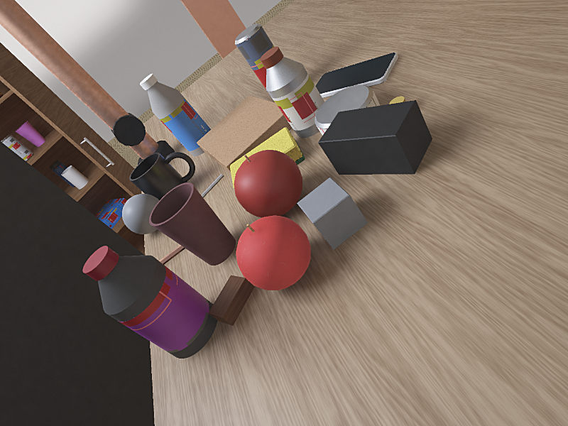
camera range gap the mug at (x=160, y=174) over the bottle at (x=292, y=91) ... 4.3 inches
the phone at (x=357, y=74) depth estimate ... 23.8 inches
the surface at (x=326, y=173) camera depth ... 19.3 inches
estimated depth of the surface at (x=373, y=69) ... 23.1 inches
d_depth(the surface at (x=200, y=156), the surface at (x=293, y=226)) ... 15.6 inches
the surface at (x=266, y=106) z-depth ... 26.4 inches
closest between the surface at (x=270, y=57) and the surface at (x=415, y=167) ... the surface at (x=415, y=167)
